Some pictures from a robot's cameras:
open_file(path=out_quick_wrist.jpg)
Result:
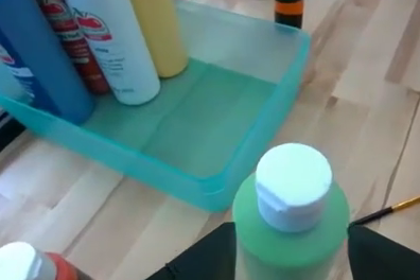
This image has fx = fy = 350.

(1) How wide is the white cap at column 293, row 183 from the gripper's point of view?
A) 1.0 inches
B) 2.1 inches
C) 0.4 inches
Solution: A) 1.0 inches
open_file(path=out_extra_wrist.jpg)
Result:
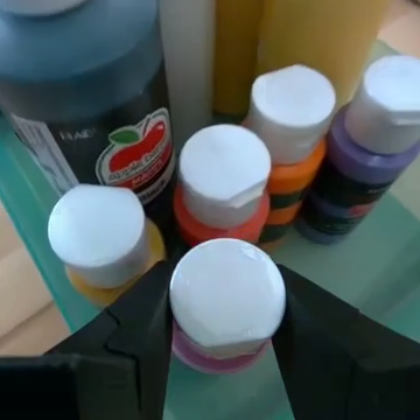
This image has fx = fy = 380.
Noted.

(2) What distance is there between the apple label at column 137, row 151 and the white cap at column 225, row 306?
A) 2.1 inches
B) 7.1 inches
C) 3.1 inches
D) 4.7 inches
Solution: A) 2.1 inches
